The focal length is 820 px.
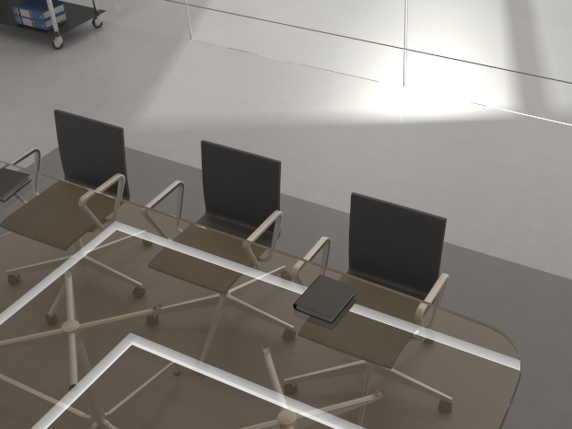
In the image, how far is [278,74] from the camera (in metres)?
6.06

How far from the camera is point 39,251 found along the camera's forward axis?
333 centimetres

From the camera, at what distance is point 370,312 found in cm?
291

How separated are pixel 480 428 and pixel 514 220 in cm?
220

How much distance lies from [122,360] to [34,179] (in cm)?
129

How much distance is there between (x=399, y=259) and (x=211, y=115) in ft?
8.50

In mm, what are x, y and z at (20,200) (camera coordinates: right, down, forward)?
(-1139, -61, 3634)

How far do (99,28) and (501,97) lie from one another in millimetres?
3433

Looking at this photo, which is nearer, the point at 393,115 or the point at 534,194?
the point at 534,194

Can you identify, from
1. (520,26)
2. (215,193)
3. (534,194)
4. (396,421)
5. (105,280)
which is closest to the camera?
(396,421)

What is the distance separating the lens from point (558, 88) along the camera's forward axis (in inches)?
202

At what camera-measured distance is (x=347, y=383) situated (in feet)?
8.69

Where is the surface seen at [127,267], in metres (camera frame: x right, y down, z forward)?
(-0.61, 0.20, 3.21)

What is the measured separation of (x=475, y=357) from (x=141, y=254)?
1.37m

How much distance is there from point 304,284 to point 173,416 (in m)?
0.73

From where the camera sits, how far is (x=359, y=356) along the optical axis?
274cm

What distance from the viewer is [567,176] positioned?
477 cm

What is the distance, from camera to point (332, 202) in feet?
15.4

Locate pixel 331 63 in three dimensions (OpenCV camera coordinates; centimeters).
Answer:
(33, -111, 601)

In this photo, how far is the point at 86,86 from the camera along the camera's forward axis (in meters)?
6.08

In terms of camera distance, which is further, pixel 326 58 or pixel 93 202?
pixel 326 58

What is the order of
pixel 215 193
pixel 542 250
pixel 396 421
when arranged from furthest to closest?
pixel 542 250 → pixel 215 193 → pixel 396 421

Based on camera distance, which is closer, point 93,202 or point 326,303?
point 326,303
